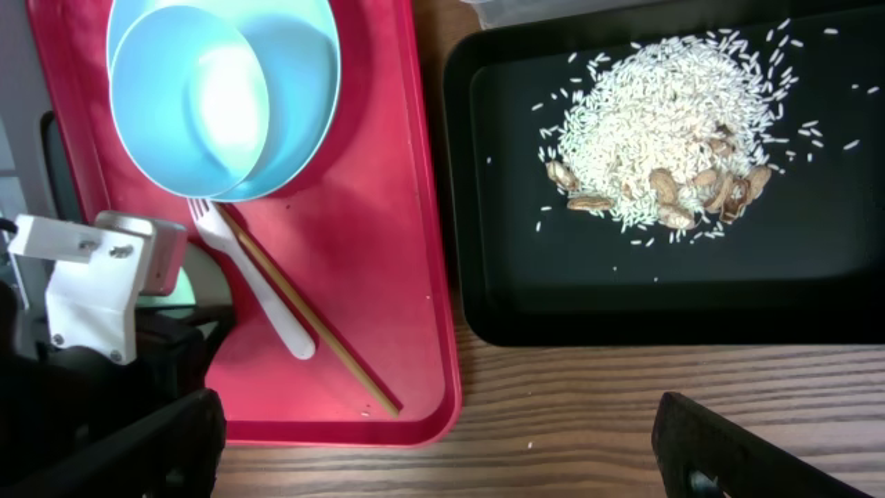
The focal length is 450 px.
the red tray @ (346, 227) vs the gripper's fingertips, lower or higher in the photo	higher
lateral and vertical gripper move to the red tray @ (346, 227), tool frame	left: 0.069 meters / down: 0.052 meters
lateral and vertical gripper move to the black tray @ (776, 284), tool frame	right: 0.205 meters / down: 0.062 meters
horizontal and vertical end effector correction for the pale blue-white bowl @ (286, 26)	left: 0.105 meters / up: 0.082 meters
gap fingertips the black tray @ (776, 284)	0.272 meters
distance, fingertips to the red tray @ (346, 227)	0.249 meters
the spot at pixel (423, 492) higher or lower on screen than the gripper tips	lower
